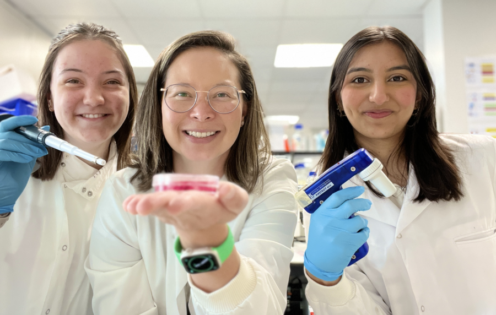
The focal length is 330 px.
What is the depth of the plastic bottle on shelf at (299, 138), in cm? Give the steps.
Endpoints: (298, 123), (299, 151)
Real span ~ 38.8 cm
Span in pixels = sqrt((299 - 298)**2 + (151 - 123)**2) = 28 px
Distance from the camera = focal length * real span / span in pixels = 330 * 38.8 / 28 = 457.3 cm
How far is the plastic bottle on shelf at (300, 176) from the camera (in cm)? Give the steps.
Endpoints: (298, 162), (303, 187)
Real span ~ 22.8 cm
Span in pixels = sqrt((303 - 298)**2 + (187 - 162)**2) = 25 px
Distance from the camera = focal length * real span / span in pixels = 330 * 22.8 / 25 = 301.0 cm
